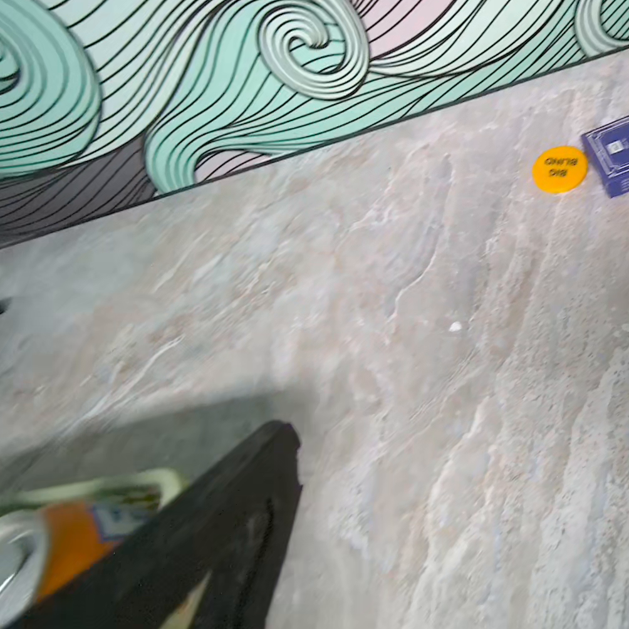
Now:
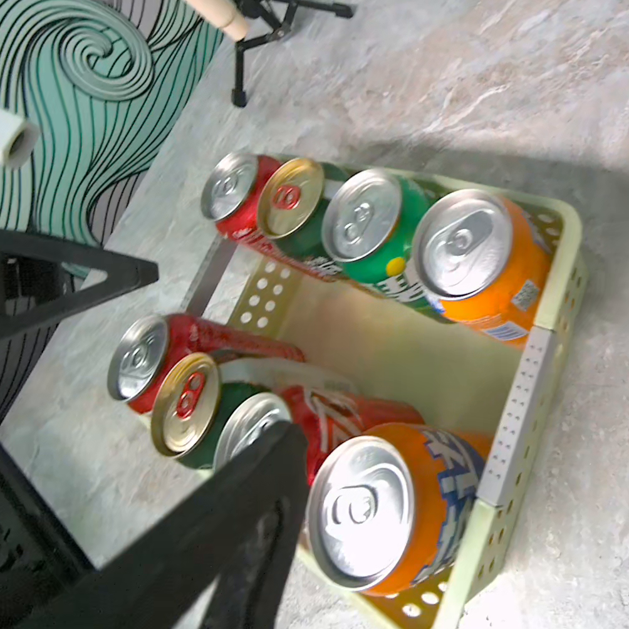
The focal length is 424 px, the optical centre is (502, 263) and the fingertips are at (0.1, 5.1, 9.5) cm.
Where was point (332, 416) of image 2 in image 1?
out of view
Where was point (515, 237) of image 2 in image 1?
[50, 554]
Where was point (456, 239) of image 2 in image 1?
out of view
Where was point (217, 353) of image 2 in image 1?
out of view
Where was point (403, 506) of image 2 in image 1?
out of view
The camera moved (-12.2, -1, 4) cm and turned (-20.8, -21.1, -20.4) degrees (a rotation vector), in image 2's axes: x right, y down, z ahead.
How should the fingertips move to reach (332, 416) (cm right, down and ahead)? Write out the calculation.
Same point in image 1: out of view, so can't triangulate
Depth by eye ≈ 22.7 cm
Right of the camera ≈ -9.2 cm
Down from the camera ≈ 7.7 cm
From the fingertips = (right, down, depth) − fingertips = (-9.2, 7.7, 22.7) − (0.1, 5.1, 9.5) = (-9.3, 2.6, 13.2) cm
Between the fingers? no
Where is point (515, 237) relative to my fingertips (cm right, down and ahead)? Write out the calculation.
Same point in image 1: (50, 554)
Lens distortion: small
Corrected for the turn = (50, 554) rotated by (20.8, 21.1, 20.4) degrees = (295, 234)
Parallax in x = 295 − 515 = -220 px
Pixels from centre = 295 − 502 = -207 px
Depth = (focal length × move right − pixels from centre × move ahead) / parallax = (424 × (-12.2) − (-207) × 4) / (-220) = (-5172.8 − (-828)) / (-220) = -4344.8 / (-220) = 19.7 cm
Right of the camera = (x − centre x) × depth / focal length = (515 − 502) × 19.7 / 424 = 0.6 cm
Down from the camera = (y − centre y) × depth / focal length = (237 − 263) × 19.7 / 424 = -1.2 cm
From the fingertips = (right, down, depth) − fingertips = (0.6, -1.2, 19.7) − (0.1, 5.1, 9.5) = (0.5, -6.3, 10.2) cm
Between the fingers? no
